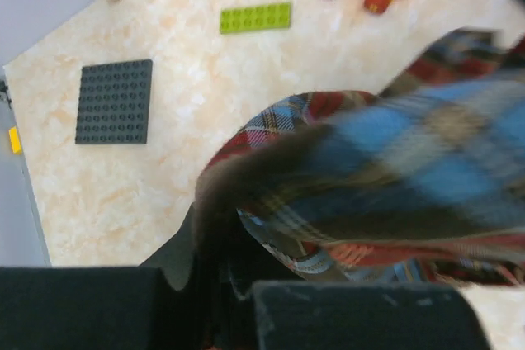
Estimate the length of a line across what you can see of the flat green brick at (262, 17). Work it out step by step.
Physical size: about 9.7 cm
Endpoints: (219, 22), (291, 14)
Size in the image = sqrt((291 - 219)^2 + (22 - 14)^2) = 72 px
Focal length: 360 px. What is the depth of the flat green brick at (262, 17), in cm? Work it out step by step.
Distance = focal length * physical size / size in the image = 360 * 9.7 / 72 = 48.5 cm
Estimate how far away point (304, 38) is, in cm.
45.8
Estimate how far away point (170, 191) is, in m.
0.505
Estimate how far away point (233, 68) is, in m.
0.490
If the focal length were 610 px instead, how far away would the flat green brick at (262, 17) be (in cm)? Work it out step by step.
Distance = focal length * physical size / size in the image = 610 * 9.7 / 72 = 82.2 cm
